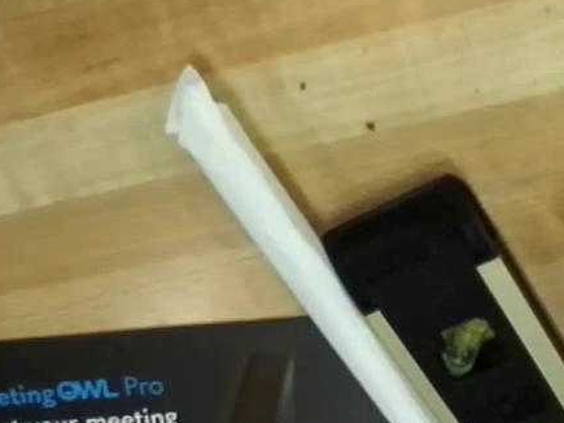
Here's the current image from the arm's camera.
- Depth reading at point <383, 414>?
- Looks like 28.6 centimetres.
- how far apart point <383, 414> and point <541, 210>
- They're about 8.0 centimetres apart.
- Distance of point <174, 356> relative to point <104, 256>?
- Around 3.8 centimetres.
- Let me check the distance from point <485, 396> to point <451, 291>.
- approx 3.8 centimetres
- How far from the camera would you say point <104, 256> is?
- Looks like 28.3 centimetres.
